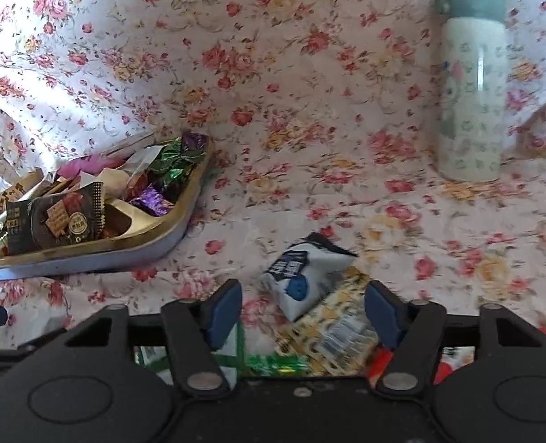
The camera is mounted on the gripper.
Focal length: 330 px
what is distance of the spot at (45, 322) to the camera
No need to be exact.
224 mm
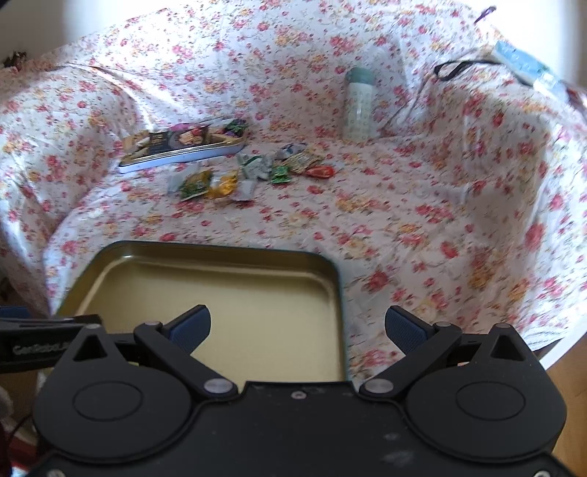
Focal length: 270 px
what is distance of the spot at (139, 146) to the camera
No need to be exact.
499 mm
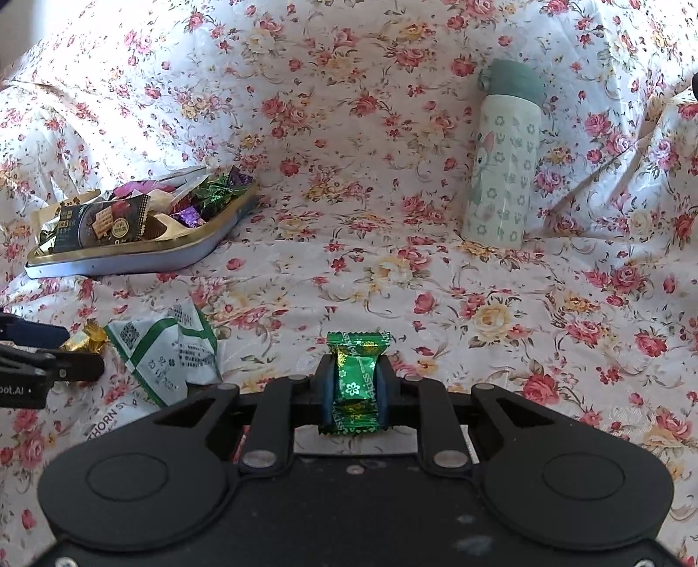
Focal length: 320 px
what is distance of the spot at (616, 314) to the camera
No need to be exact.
186 mm
